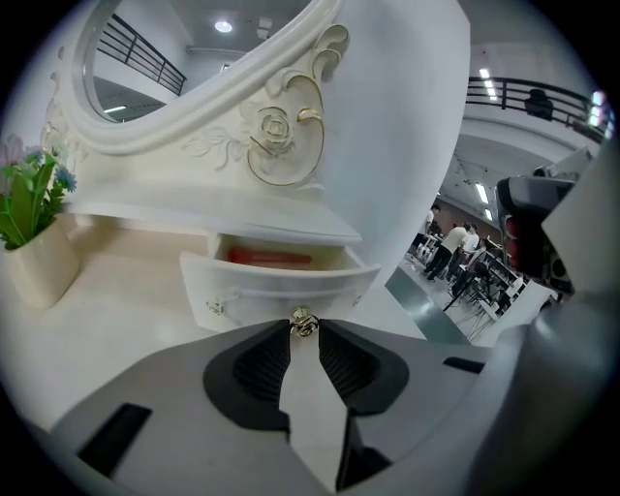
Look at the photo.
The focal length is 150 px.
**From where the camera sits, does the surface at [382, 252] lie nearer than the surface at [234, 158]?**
No

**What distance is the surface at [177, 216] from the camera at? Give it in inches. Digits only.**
4.0

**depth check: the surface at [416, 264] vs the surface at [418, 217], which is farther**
surface at [416, 264]

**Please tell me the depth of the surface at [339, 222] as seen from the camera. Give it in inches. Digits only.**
8.1

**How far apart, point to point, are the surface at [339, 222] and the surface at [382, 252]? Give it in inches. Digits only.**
13.6

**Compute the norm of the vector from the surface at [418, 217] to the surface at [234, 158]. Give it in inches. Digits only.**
22.4

